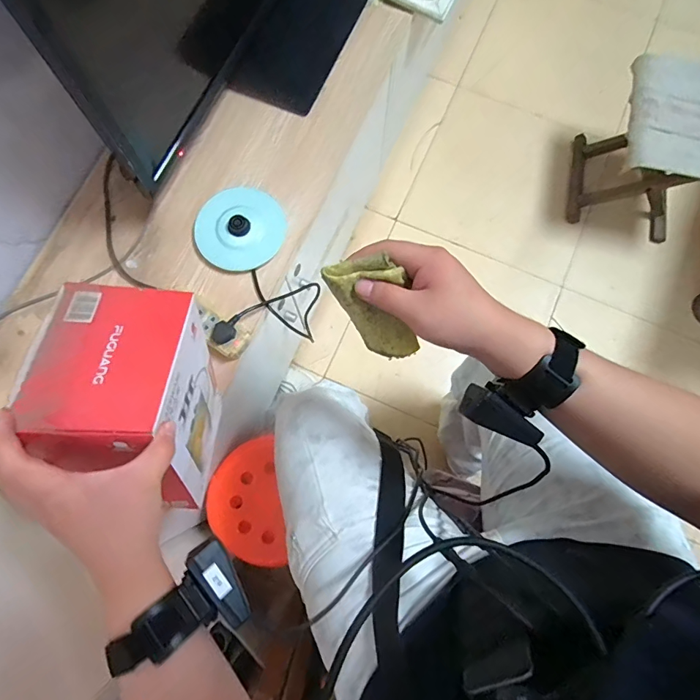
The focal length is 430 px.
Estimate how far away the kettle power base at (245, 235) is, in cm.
74.9
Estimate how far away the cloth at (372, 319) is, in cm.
37.3
